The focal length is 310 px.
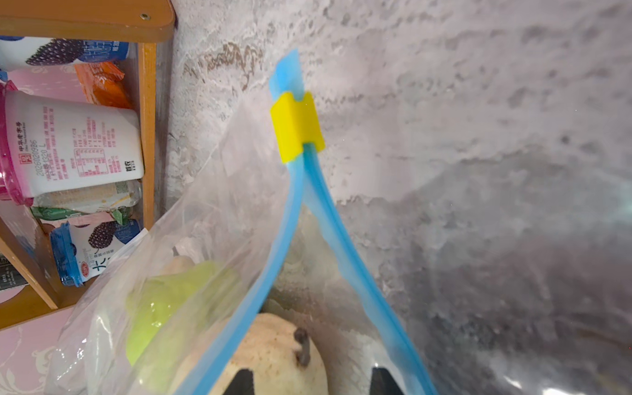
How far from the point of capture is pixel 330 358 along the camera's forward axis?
14.0 centimetres

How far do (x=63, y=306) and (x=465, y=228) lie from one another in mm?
618

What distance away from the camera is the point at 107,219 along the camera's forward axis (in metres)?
0.50

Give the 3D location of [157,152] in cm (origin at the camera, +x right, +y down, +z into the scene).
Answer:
(-17.4, -4.5, 33.7)

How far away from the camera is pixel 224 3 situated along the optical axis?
0.522 ft

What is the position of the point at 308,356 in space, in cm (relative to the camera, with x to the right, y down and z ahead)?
(-0.3, 6.3, 12.8)

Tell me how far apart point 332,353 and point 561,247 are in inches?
4.04

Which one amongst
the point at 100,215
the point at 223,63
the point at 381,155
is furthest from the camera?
the point at 100,215

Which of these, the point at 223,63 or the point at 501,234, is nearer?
the point at 501,234

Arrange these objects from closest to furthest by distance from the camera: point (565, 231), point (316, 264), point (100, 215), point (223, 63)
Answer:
point (565, 231) < point (316, 264) < point (223, 63) < point (100, 215)

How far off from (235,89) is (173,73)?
0.385 ft

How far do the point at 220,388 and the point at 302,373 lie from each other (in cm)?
3.2

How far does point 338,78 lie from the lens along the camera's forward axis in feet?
0.34

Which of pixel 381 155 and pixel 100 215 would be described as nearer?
pixel 381 155

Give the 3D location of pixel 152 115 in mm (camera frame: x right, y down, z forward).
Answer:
(-139, -64, 263)

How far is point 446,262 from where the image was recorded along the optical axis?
8.4cm

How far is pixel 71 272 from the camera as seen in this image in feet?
1.47

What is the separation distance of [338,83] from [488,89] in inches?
1.91

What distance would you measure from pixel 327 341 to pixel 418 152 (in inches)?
3.68

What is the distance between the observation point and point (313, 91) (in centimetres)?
11.5

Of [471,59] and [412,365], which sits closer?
[471,59]

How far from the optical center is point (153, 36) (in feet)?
0.69

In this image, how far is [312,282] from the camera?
14.1 cm
